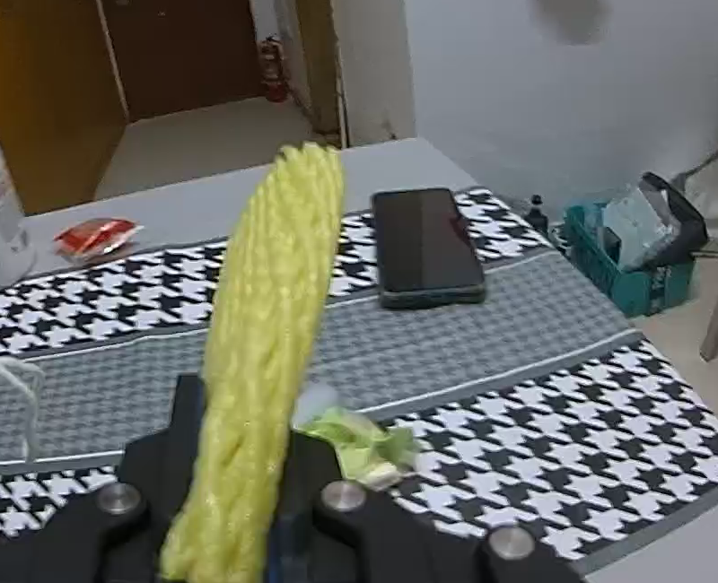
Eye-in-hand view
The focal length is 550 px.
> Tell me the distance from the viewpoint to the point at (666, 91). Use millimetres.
1565 millimeters
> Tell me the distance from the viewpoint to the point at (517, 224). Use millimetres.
465 millimeters
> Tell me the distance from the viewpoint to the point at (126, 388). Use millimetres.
328 millimeters
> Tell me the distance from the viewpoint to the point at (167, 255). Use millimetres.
467 millimeters
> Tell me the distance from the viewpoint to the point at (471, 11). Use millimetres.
1289 millimeters
